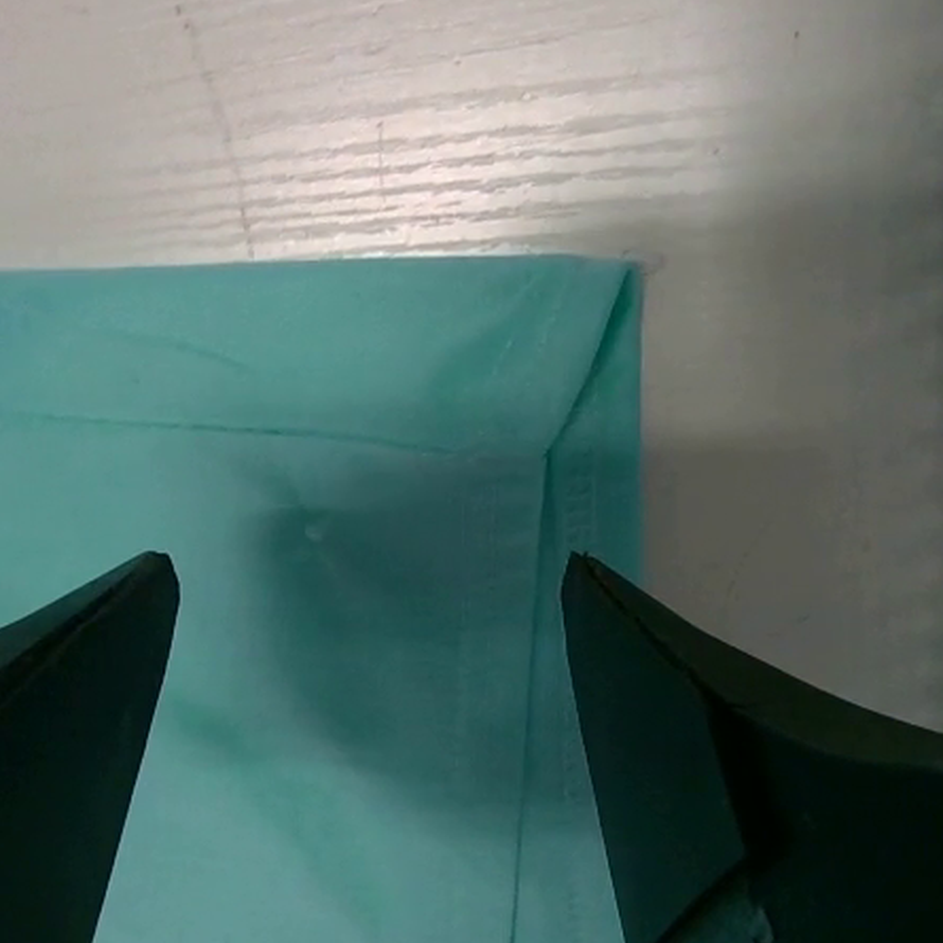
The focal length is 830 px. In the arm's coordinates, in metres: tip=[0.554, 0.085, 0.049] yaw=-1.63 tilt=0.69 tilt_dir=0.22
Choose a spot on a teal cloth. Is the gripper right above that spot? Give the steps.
Teal cloth: pixel (367, 454)
Going straight down, the gripper lands at: (405, 529)
Gap right in the image ≈ -0.008 m
Gap up in the image ≈ 0.017 m
Image right, in the arm's axes = (cos(yaw), sin(yaw)) = (cos(-1.63), sin(-1.63)) = (-0.059, -0.998)
Image up, in the arm's axes = (-sin(yaw), cos(yaw)) = (0.998, -0.059)
Move = gap right × image right + gap up × image up = -0.008 × (-0.059, -0.998) + 0.017 × (0.998, -0.059) = (0.017, 0.007) m
Target = tip + move = (0.554, 0.085) + (0.017, 0.007) = (0.571, 0.092) m
Length of the move = √(0.017² + 0.007²) = 0.018 m
Lined up (within 0.02 m)? 0.018 < 0.02, so yes
